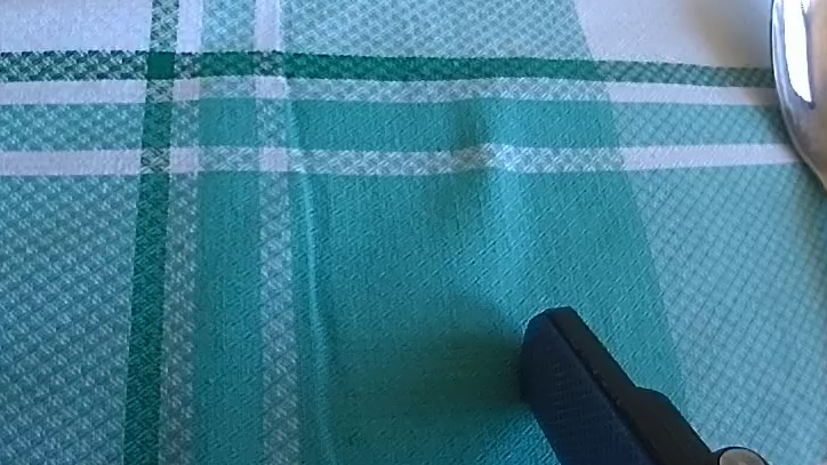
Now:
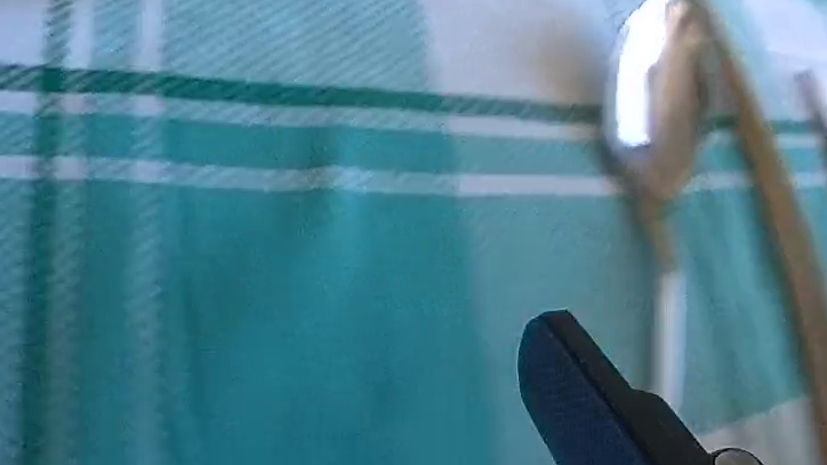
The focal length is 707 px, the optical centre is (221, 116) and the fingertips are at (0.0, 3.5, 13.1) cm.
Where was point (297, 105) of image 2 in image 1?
[440, 79]
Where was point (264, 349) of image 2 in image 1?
[420, 357]
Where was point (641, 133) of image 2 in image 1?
[807, 94]
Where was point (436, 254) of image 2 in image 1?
[609, 236]
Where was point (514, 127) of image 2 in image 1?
[680, 93]
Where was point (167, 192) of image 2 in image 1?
[299, 181]
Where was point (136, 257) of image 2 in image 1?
[265, 257]
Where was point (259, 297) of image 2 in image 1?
[412, 297]
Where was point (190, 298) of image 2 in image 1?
[329, 303]
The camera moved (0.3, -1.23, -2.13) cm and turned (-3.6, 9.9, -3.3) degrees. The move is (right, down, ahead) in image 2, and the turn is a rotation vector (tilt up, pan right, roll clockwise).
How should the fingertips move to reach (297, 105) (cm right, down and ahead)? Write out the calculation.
Match in image 1: (440, 79)
Lens distortion: small
Without the rotation = (440, 79) rotated by (3.6, -9.9, 3.3) degrees = (315, 45)
Disparity in y = 45 - 105 = -60 px
Pixels from centre = 45 - 116 = -71 px
Depth = (focal length * move down - pixels from centre * move ahead) / disparity = (707 * (-1.23) - (-71) * (-2.13)) / (-60) = (-869.61 - 151.23) / (-60) = -1020.84 / (-60) = 17.0 cm
Right of the camera = (x - centre x) * depth / focal length = (297 - 221) * 17.0 / 707 = 1.8 cm
Down from the camera = (y - centre y) * depth / focal length = (105 - 116) * 17.0 / 707 = -0.3 cm
From the fingertips = (right, down, depth) - fingertips = (1.8, -0.3, 17.0) - (0.0, 3.5, 13.1) = (1.8, -3.8, 3.9) cm
Is that point where the fingertips would close? no
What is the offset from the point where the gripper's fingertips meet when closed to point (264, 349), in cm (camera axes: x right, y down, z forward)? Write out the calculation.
Match in image 1: (420, 357)
Lens distortion: too large to triangulate
Depth by eye ~ 13.7 cm
Right of the camera ~ 0.9 cm
Down from the camera ~ 4.7 cm
From the fingertips = (right, down, depth) - fingertips = (0.9, 4.7, 13.7) - (0.0, 3.5, 13.1) = (0.9, 1.2, 0.6) cm
Is that point where the fingertips would close? maybe
